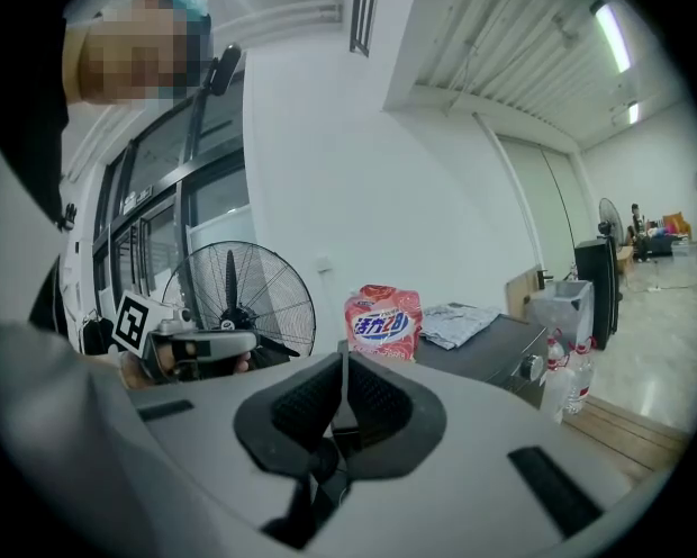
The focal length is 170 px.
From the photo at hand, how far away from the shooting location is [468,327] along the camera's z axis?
1.482ft

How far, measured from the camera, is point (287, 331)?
803 millimetres

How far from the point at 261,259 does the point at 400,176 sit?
3.455 ft

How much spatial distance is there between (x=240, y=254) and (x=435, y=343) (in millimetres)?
888

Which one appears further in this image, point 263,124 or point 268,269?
point 263,124

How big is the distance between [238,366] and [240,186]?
183.2cm

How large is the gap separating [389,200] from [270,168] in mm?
866

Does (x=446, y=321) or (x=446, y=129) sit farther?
(x=446, y=129)

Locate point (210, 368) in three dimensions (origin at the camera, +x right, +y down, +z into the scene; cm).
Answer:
(-17.5, 11.6, 16.6)

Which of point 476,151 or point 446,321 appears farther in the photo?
point 476,151

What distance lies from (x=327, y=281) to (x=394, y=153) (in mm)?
1048

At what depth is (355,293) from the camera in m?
0.466

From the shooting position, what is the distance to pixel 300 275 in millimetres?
1022

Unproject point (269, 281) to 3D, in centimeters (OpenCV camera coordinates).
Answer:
(-38.8, 1.5, 78.3)

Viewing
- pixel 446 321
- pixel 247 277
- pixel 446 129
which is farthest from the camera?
pixel 446 129

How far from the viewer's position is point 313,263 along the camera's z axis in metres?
1.030

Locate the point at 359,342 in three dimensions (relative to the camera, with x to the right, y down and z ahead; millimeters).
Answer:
(28, 165, 426)

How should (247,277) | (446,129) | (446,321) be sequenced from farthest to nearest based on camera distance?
(446,129) > (247,277) > (446,321)

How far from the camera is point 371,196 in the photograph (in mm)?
1041

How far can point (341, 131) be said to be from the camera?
102.4cm

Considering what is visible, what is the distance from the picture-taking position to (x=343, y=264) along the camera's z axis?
104.0cm

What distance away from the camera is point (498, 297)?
109.7 cm

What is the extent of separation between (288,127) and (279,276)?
118.4cm
